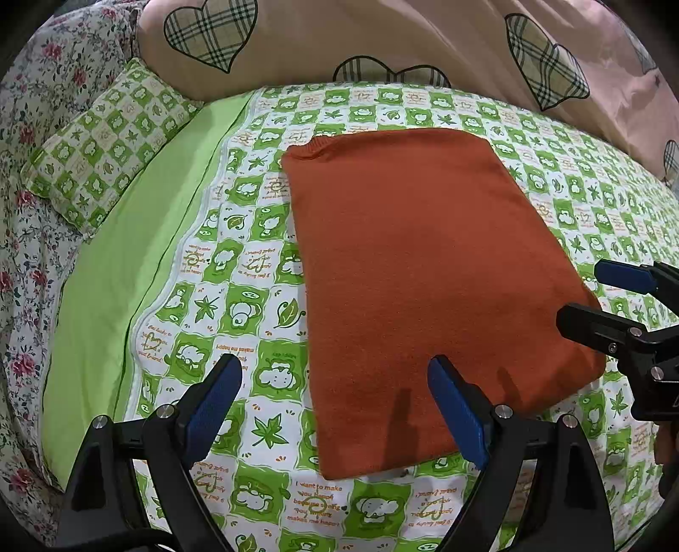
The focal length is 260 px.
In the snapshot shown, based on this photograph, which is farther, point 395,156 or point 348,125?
point 348,125

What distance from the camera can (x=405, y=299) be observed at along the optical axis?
0.533 feet

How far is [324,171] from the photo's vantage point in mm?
261

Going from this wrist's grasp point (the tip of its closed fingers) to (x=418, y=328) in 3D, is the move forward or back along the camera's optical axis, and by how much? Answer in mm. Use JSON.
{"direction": "forward", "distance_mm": 23}

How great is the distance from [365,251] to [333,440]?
0.127 m

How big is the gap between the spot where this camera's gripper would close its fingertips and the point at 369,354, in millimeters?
30

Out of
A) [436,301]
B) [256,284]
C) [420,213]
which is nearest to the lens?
[436,301]

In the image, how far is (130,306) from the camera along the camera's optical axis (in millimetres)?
235

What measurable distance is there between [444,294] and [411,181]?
0.118m

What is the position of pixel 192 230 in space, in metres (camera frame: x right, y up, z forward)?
(-0.169, 0.066, 0.275)

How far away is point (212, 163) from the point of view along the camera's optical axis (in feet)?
1.053

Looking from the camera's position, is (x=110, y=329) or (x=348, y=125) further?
(x=348, y=125)

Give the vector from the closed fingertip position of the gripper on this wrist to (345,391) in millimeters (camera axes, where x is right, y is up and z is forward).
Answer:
(7, -27, 15)

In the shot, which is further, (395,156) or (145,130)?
(145,130)

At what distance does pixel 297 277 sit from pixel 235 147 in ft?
0.767

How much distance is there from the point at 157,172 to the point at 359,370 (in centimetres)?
45.7

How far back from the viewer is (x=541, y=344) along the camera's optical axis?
0.137 m

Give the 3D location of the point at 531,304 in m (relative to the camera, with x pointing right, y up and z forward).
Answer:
(0.139, -0.013, 0.148)

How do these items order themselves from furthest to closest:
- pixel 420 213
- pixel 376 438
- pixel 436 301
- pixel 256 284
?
pixel 256 284, pixel 420 213, pixel 436 301, pixel 376 438

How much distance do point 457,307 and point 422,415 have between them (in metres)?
0.071

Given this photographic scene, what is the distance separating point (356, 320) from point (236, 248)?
0.159m

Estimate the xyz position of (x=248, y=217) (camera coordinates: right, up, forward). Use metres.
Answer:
(-0.094, 0.074, 0.270)

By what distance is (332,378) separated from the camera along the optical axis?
14.8cm

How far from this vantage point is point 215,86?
38.6 cm

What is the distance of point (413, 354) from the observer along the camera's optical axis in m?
0.149

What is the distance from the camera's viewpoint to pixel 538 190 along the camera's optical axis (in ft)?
0.808

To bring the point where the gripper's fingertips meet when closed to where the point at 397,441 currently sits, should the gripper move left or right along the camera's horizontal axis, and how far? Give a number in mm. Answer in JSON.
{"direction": "right", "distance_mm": 37}
